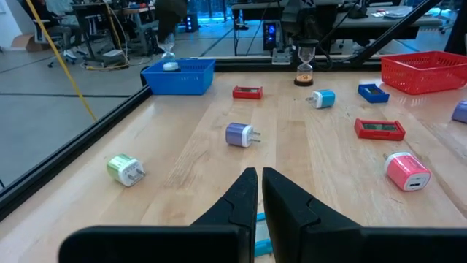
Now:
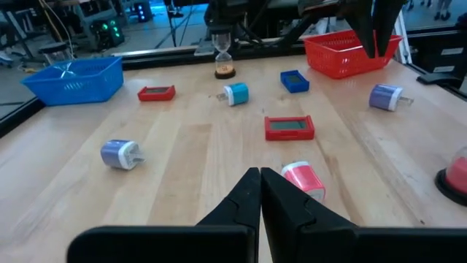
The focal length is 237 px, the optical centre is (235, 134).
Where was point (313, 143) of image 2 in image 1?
[403, 144]
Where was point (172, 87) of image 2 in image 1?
[261, 88]
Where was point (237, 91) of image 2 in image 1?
[326, 96]
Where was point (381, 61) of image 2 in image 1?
[459, 82]
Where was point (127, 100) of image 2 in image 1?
[219, 96]
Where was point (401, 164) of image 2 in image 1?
out of view
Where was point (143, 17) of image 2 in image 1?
[190, 28]
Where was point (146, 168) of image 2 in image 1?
[258, 148]
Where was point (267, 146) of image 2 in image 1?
[361, 142]
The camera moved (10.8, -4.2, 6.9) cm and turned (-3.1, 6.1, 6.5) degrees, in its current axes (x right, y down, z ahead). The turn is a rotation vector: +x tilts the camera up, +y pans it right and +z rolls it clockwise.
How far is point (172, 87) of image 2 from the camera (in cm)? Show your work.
Same point in image 1: (261, 88)
Lens distortion: small
With the camera's turn undone = (261, 88) rotated by (3.1, -6.1, -6.5) degrees = (230, 74)
Disparity in x = 230 − 172 = 58 px
Pixels from centre = 230 − 235 = -5 px
Depth = (focal length × move right − pixels from centre × move ahead) / disparity = (237 × 10.8 − (-5) × 6.9) / 58 = (2559.6 − (-34.5)) / 58 = 2594.1 / 58 = 44.7 cm
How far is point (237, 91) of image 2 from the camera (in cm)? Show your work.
Same point in image 1: (326, 96)
Lens distortion: small
With the camera's turn undone = (326, 96) rotated by (3.1, -6.1, -6.5) degrees = (294, 76)
Disparity in x = 294 − 237 = 57 px
Pixels from centre = 294 − 235 = 59 px
Depth = (focal length × move right − pixels from centre × move ahead) / disparity = (237 × 10.8 − 59 × 6.9) / 57 = (2559.6 − 407.1) / 57 = 2152.5 / 57 = 37.8 cm
